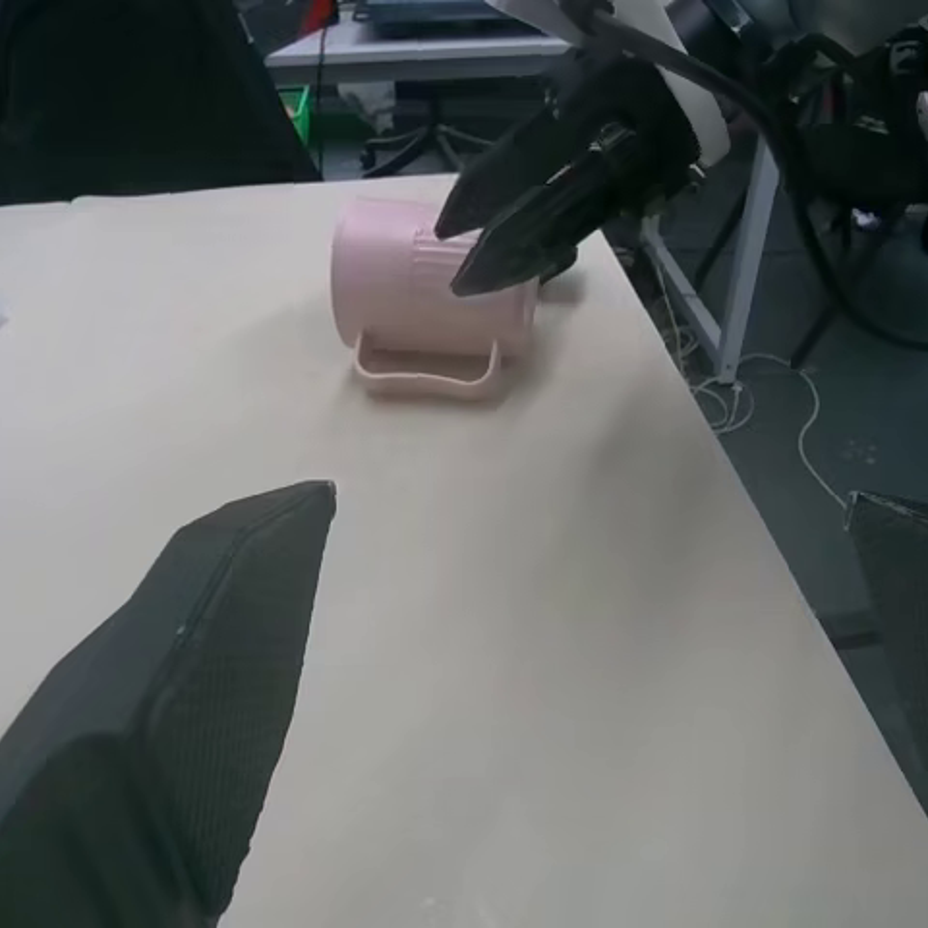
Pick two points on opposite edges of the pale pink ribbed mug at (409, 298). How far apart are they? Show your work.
Physical span ≈ 10.5 cm
Edges: (333, 292), (533, 309)
Span in the image = sqrt((533 - 333)^2 + (309 - 292)^2) = 201 px
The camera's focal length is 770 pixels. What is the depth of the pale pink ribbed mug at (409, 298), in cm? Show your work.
Distance from the camera = focal length * physical span / span in the image = 770 * 10.5 / 201 = 40.2 cm
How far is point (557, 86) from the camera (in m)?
0.271
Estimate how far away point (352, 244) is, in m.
0.390
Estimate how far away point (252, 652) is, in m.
0.073
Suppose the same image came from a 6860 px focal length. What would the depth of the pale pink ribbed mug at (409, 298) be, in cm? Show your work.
Distance from the camera = focal length * physical span / span in the image = 6860 * 10.5 / 201 = 358.4 cm
